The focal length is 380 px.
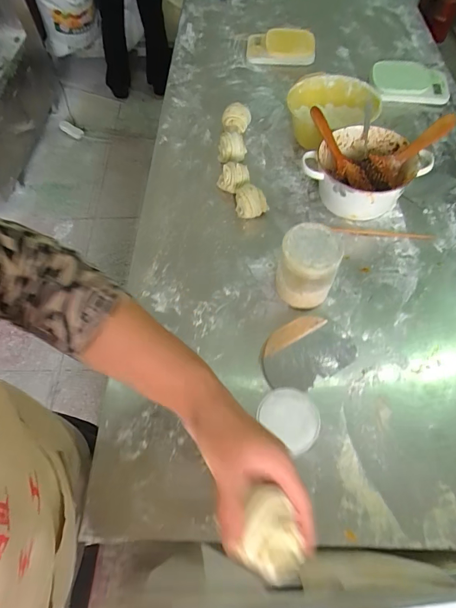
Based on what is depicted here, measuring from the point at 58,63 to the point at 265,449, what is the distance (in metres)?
2.749

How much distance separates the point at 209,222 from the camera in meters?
0.772

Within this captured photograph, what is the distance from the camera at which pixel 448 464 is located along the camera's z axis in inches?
21.37

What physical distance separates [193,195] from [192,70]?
1.554ft

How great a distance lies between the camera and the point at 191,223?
30.54 inches

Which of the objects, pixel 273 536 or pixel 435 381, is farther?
pixel 435 381

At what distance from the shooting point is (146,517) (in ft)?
1.679

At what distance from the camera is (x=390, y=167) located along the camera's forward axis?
2.442ft

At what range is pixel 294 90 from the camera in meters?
0.849

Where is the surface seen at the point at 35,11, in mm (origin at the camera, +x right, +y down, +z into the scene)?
(-1090, -1657, 2137)

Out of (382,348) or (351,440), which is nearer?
(351,440)

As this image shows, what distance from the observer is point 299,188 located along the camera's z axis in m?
0.830

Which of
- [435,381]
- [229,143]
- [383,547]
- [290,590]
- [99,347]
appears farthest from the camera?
[229,143]

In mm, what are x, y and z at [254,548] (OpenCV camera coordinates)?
(21, 195, 302)

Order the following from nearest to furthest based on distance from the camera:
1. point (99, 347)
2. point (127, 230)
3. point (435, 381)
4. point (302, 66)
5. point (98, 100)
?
point (99, 347)
point (435, 381)
point (302, 66)
point (127, 230)
point (98, 100)

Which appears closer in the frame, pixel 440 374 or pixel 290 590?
pixel 290 590

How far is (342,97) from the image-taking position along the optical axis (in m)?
0.894

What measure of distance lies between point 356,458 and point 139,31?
7.986 ft

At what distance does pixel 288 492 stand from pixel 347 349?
34.3 centimetres

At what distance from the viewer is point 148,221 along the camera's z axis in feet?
2.595

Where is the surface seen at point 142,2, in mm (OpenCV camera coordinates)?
(-446, -1566, 1961)

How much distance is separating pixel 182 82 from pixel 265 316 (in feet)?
2.496

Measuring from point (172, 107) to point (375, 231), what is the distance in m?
0.601
